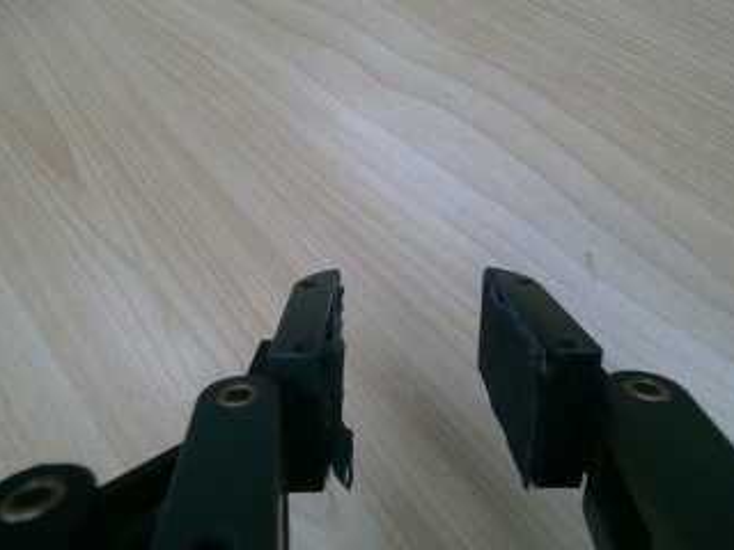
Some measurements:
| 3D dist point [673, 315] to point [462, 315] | 6 cm |
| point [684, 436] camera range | 6 cm |
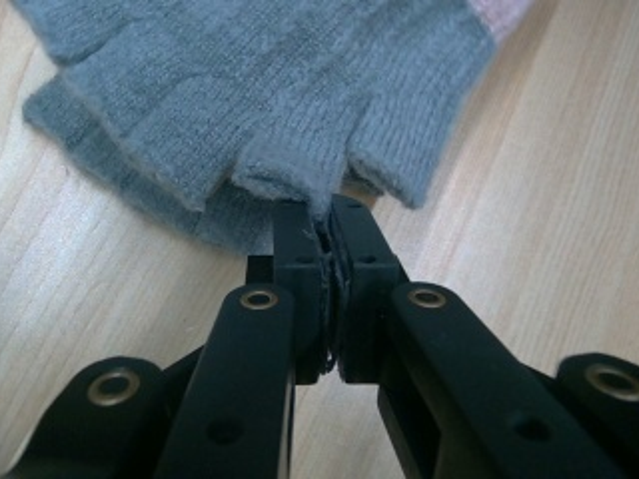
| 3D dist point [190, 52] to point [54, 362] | 10 cm |
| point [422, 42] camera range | 14 cm |
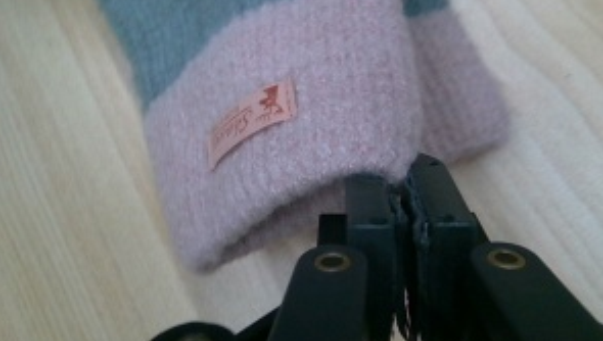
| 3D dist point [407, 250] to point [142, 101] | 13 cm |
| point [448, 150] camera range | 15 cm |
